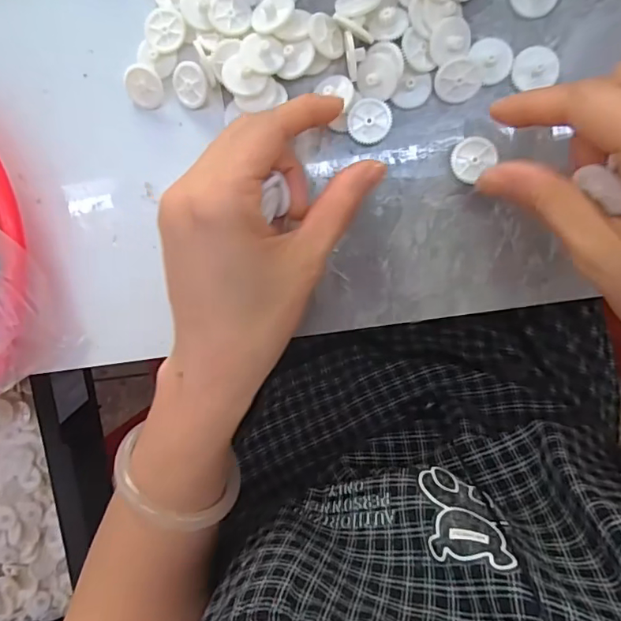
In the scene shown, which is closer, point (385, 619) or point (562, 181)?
point (562, 181)

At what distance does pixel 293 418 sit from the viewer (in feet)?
1.240

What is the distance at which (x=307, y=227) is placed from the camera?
0.703 feet

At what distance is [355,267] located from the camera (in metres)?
0.264

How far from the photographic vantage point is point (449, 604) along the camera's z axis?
233 millimetres

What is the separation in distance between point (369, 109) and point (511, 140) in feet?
0.235

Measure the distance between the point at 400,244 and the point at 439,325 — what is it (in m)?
0.169

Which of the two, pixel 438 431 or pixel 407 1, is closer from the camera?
pixel 407 1

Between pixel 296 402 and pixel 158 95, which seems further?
pixel 296 402

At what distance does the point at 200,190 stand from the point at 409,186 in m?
0.118

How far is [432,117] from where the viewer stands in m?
0.250

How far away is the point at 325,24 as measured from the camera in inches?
9.19

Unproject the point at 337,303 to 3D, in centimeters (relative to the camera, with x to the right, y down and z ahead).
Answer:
(1.4, -0.5, 27.0)

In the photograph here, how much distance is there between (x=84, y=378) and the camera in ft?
1.541

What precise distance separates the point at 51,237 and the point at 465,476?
0.900ft

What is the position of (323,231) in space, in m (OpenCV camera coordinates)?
(0.005, -0.035, 0.219)

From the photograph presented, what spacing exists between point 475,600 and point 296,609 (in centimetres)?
7.8

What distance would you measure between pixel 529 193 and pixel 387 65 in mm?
90

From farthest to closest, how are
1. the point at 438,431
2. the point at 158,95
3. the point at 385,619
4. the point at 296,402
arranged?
the point at 296,402, the point at 438,431, the point at 158,95, the point at 385,619

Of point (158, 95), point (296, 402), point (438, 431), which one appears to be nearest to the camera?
point (158, 95)

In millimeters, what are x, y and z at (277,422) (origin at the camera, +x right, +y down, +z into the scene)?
(-26, 83, 381)

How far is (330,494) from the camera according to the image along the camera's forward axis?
0.301m

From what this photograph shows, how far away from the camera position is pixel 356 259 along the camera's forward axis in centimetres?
26.3
